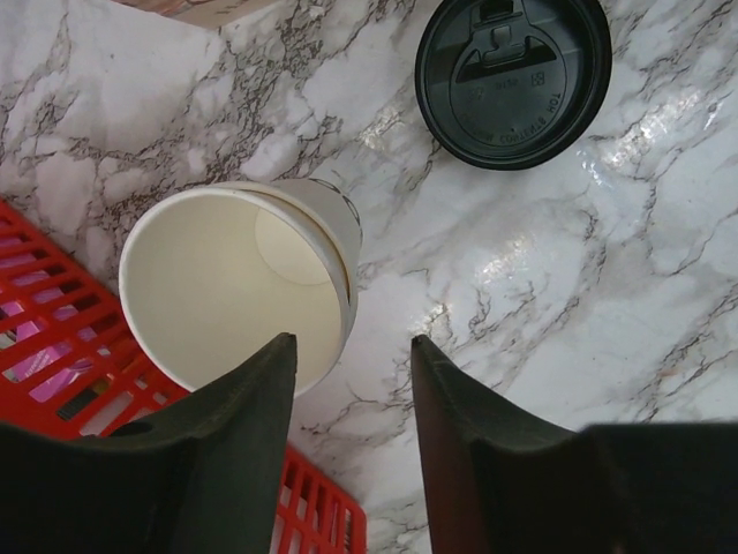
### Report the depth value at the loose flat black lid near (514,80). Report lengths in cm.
I'd estimate 23.0 centimeters.

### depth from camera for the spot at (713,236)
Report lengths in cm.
Depth: 25.9 centimeters.

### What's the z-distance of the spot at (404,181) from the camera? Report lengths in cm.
Close to 27.0 centimeters.

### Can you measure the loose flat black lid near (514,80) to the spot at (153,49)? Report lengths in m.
approx 0.205 meters

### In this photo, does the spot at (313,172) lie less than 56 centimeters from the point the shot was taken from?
yes

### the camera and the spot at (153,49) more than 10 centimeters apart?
yes

